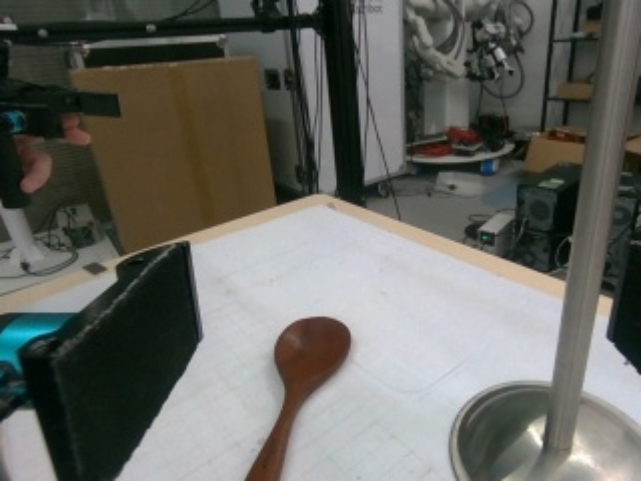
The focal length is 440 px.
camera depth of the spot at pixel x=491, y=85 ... 3.42 m
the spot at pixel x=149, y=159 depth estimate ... 1.95 m
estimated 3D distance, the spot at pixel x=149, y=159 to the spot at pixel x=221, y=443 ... 1.80 m
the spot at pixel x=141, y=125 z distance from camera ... 1.88 m
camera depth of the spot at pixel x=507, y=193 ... 2.62 m
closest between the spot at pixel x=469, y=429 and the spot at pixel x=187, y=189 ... The spot at pixel x=469, y=429
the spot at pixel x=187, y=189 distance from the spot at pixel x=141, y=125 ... 0.34 m
